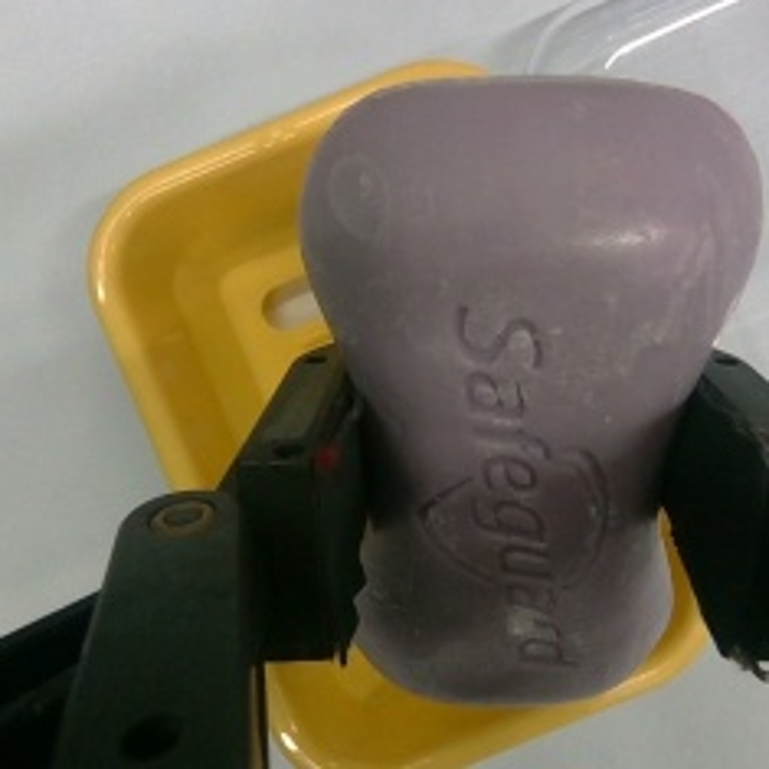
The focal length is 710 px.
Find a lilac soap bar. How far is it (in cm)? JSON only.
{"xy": [531, 220], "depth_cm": 7.0}
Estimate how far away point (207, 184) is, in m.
0.136
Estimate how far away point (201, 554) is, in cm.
6.5
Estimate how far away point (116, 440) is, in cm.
16.8
